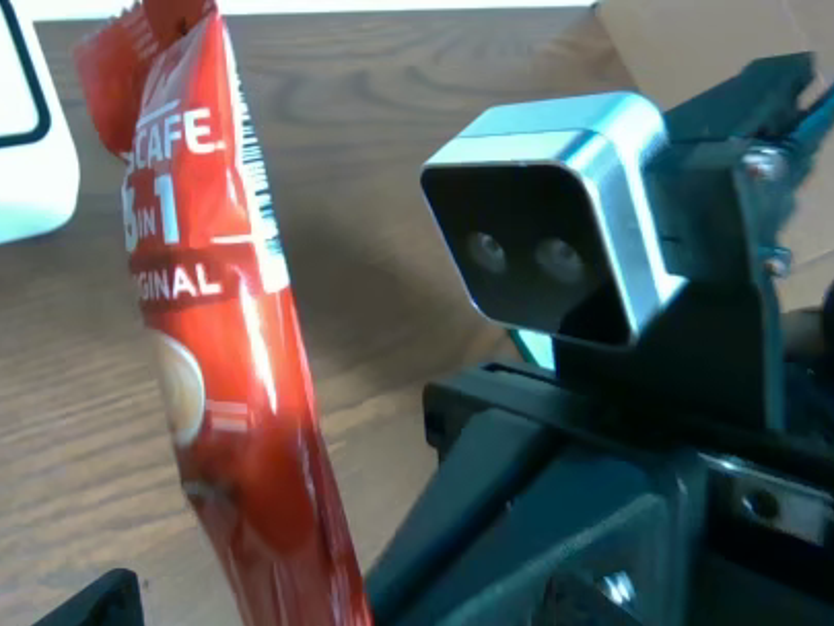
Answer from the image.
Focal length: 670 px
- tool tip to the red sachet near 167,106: 7.0 centimeters
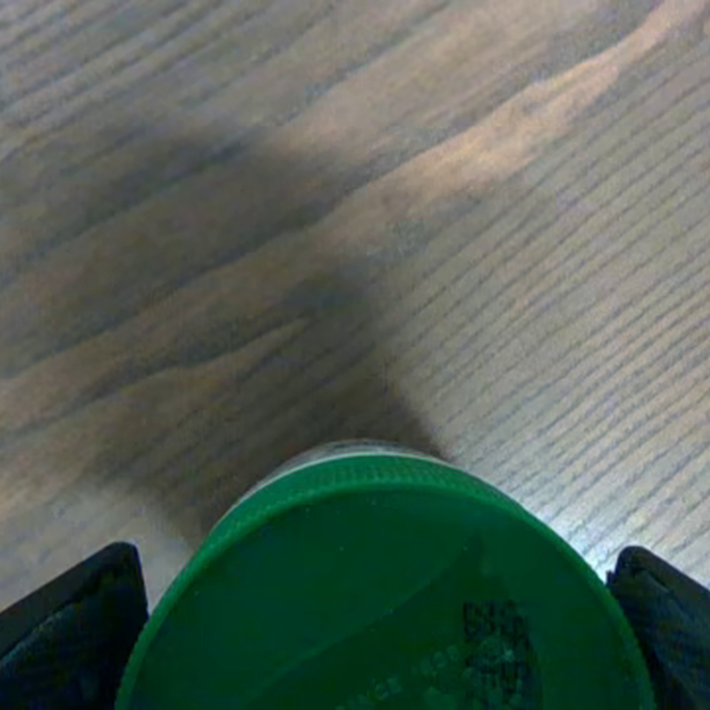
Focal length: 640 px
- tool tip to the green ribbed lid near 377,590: 1.4 centimeters
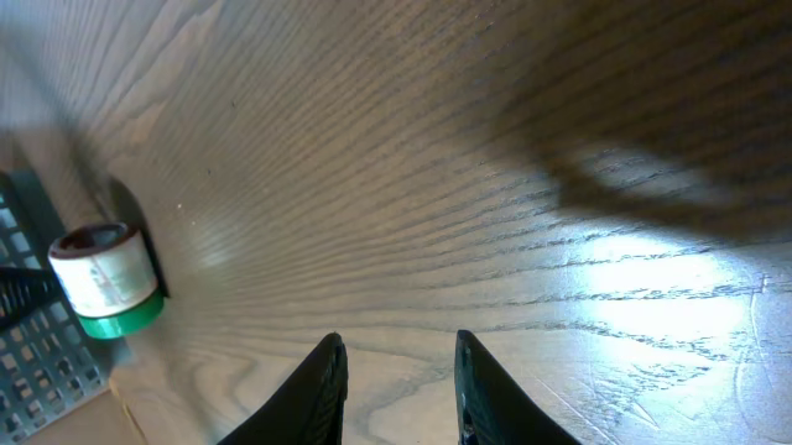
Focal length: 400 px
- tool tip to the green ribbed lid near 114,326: 36.8 centimeters
